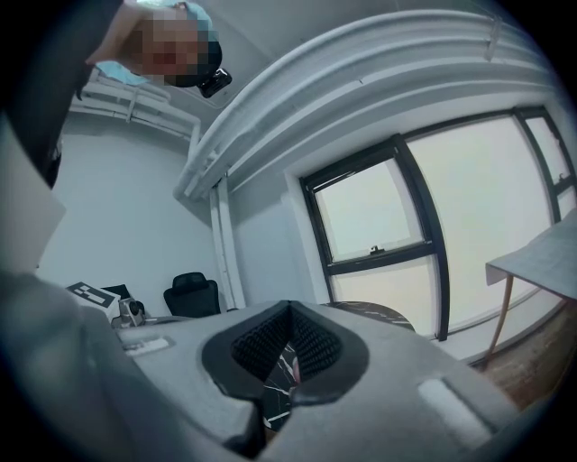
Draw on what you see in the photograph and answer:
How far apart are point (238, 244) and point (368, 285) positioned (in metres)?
1.292

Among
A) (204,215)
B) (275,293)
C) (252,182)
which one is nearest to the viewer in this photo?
(275,293)

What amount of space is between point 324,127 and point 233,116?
0.645 m

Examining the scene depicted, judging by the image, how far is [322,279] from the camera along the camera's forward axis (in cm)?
107.5

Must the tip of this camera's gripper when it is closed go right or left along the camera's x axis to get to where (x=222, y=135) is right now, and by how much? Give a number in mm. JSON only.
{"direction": "left", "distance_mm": 455}

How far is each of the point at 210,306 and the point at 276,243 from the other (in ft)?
2.949

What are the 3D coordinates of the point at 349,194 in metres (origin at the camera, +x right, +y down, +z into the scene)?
(0.512, -0.324, 1.101)

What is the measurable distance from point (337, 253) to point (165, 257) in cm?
163.0

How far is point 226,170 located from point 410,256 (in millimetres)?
1658

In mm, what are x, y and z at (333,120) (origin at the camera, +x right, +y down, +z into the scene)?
(319, -827, 821)

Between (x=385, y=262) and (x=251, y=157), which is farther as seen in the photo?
(x=251, y=157)

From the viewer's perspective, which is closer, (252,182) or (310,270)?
(310,270)

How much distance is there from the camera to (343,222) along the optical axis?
44.94 inches

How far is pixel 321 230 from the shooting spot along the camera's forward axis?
1.172m

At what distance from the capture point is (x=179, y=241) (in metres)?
1.196

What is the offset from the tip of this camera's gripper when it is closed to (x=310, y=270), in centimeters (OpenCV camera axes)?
(15.3, 22.0, 83.8)

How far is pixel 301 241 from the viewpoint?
96.0cm

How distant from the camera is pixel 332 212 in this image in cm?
119.3

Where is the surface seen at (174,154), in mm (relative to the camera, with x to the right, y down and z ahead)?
(-1463, -978, 1281)

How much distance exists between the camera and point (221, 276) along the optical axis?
1154 mm

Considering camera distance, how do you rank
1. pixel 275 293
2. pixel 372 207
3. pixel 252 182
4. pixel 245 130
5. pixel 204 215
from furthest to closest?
pixel 204 215 → pixel 252 182 → pixel 275 293 → pixel 372 207 → pixel 245 130

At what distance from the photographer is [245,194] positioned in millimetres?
1336

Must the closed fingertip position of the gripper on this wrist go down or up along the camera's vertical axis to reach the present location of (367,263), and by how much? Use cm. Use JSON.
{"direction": "down", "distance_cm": 19.9}

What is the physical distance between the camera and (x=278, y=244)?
1.094 m

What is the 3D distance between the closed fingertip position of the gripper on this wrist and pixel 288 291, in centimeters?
101.6

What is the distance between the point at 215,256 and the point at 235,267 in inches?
20.42

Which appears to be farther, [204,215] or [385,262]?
[204,215]
